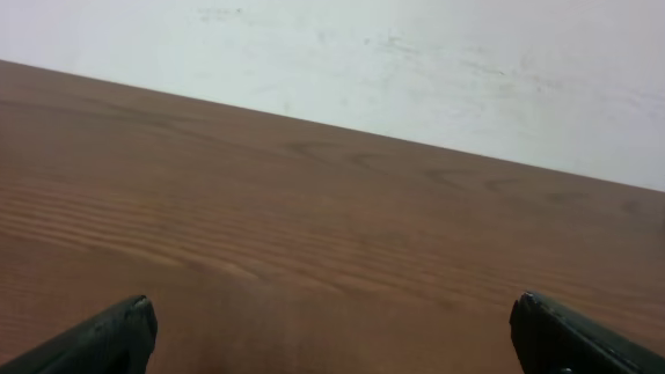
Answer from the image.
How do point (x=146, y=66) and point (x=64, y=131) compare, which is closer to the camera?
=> Point (x=64, y=131).
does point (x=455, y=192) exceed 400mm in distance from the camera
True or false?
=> True.
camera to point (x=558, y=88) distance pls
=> 564mm.
